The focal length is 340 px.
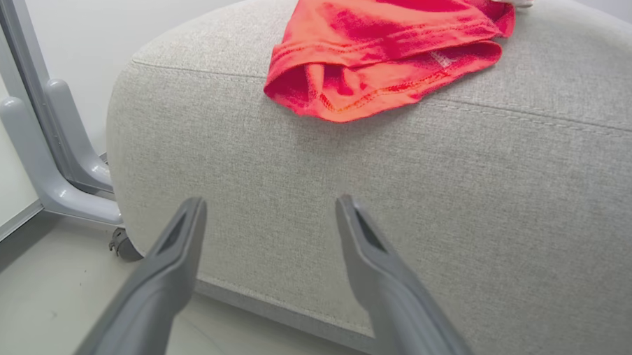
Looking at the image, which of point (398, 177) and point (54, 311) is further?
point (54, 311)

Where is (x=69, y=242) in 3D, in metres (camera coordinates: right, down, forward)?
(-0.416, 0.111, 0.531)

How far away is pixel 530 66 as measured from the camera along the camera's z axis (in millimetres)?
235

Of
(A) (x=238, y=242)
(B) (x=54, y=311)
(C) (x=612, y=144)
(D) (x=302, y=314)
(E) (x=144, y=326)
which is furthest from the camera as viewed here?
(B) (x=54, y=311)

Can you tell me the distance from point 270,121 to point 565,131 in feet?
0.60

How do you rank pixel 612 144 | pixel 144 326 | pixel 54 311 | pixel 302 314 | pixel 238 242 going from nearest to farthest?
pixel 144 326 < pixel 612 144 < pixel 238 242 < pixel 302 314 < pixel 54 311

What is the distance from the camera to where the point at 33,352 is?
38.1 cm

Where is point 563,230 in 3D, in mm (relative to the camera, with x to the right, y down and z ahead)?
(149, 32, 217)

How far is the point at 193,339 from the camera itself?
0.42 metres

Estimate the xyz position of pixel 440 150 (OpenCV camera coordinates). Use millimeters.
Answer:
(78, -17, 224)

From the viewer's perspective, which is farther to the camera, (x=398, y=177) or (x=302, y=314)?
(x=302, y=314)

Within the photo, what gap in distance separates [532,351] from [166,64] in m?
0.37

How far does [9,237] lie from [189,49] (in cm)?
53.1

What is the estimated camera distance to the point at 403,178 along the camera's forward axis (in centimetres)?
23.3

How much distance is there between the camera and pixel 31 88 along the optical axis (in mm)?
465

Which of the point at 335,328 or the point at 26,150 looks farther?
the point at 26,150

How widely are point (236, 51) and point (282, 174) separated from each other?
109 millimetres

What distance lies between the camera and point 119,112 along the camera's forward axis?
298mm

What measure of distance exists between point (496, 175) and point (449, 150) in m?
0.03

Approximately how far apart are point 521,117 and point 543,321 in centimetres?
14.5

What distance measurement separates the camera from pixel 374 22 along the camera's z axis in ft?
0.78

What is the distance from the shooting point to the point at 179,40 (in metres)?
0.30

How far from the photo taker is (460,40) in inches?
9.01
